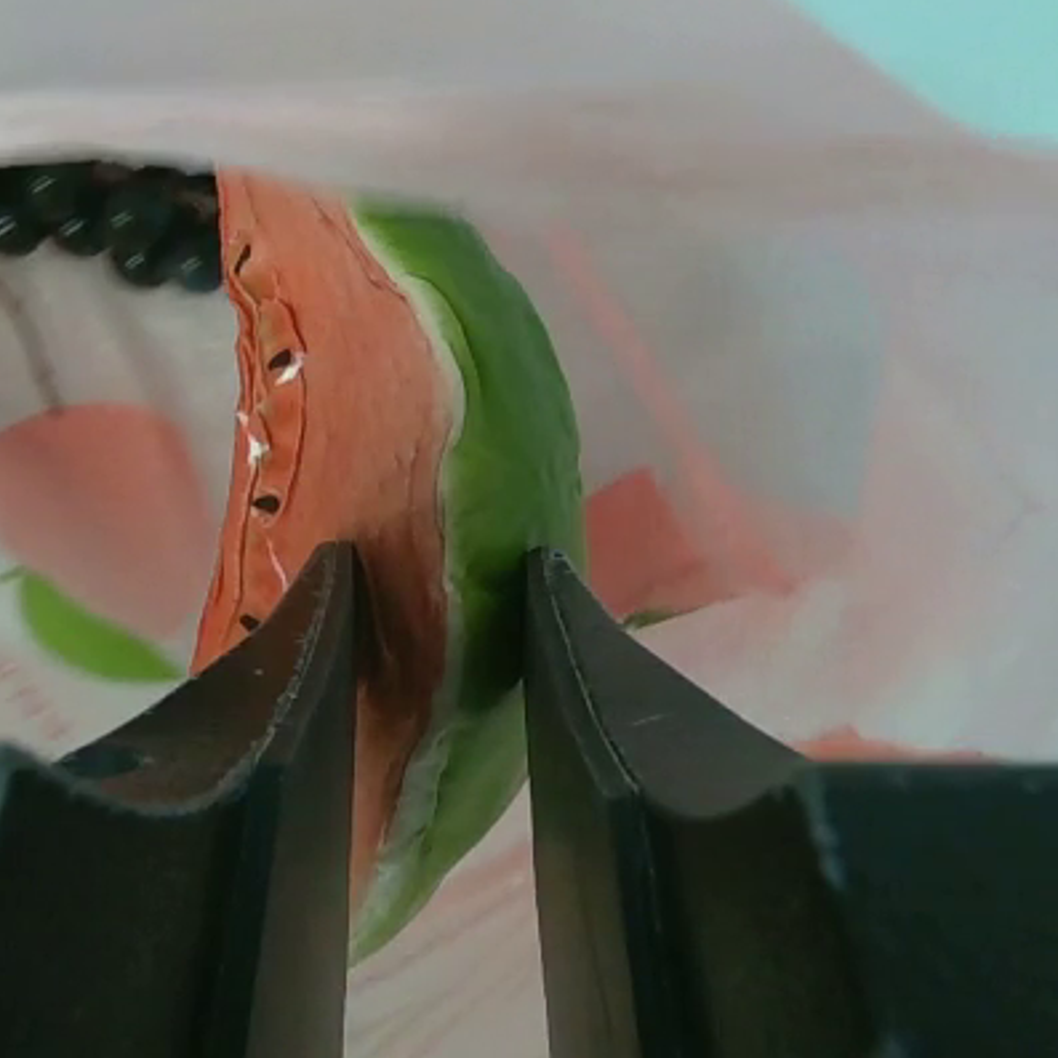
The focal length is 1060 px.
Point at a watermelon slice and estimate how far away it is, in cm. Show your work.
Pixel: (409, 430)
Opposite edges: (369, 953), (409, 211)
Size in pixels = sqrt((409 - 369)**2 + (953 - 211)**2) = 743 px
True size ~ 10.3 cm
Distance = focal length * true size / size in pixels = 1060 * 10.3 / 743 = 14.7 cm
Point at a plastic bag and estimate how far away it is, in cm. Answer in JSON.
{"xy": [936, 401], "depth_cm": 32.9}
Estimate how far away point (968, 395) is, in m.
0.331
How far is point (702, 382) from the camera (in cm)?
31.7
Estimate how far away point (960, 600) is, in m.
0.327
